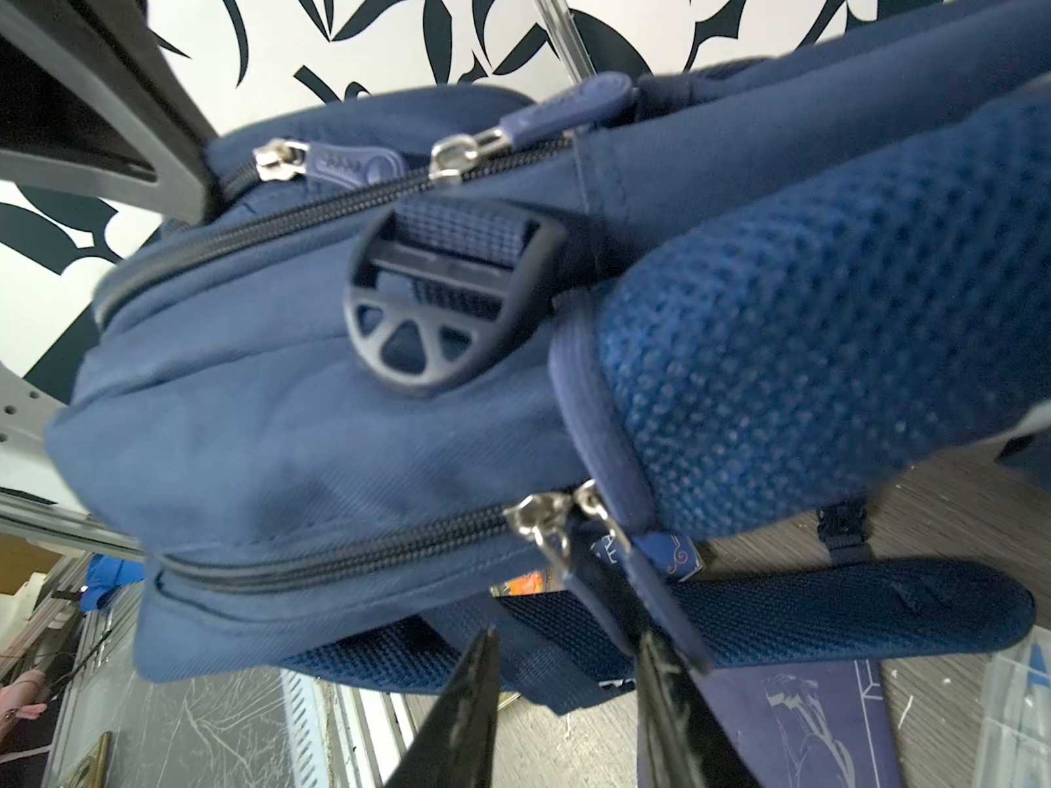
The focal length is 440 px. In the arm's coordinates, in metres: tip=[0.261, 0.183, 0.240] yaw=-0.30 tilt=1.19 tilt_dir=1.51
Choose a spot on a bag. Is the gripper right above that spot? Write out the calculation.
Bag: pixel (377, 359)
Spot straight below the gripper: (773, 714)
Error right in the image ~ -0.009 m
Error up in the image ~ 0.039 m
Image right, in the arm's axes = (cos(yaw), sin(yaw)) = (cos(-0.30), sin(-0.30)) = (0.955, -0.296)
Image up, in the arm's axes = (-sin(yaw), cos(yaw)) = (0.296, 0.955)
Move = error right * image right + error up * image up = -0.009 * (0.955, -0.296) + 0.039 * (0.296, 0.955) = (0.003, 0.040) m
Goal = tip + move = (0.261, 0.183) + (0.003, 0.040) = (0.264, 0.223) m
Length of the move = sqrt(0.003**2 + 0.040**2) = 0.040 m
Lined up (within 0.02 m)? 0.040 >= 0.02, so no
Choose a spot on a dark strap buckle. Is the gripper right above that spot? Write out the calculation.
Dark strap buckle: pixel (438, 310)
Spot straight below the gripper: (773, 714)
Error right in the image ~ 0.004 m
Error up in the image ~ 0.045 m
Image right, in the arm's axes = (cos(yaw), sin(yaw)) = (cos(-0.30), sin(-0.30)) = (0.955, -0.296)
Image up, in the arm's axes = (-sin(yaw), cos(yaw)) = (0.296, 0.955)
Move = error right * image right + error up * image up = 0.004 * (0.955, -0.296) + 0.045 * (0.296, 0.955) = (0.017, 0.042) m
Goal = tip + move = (0.261, 0.183) + (0.017, 0.042) = (0.278, 0.225) m
Length of the move = sqrt(0.017**2 + 0.042**2) = 0.045 m
Lined up (within 0.02 m)? 0.045 >= 0.02, so no
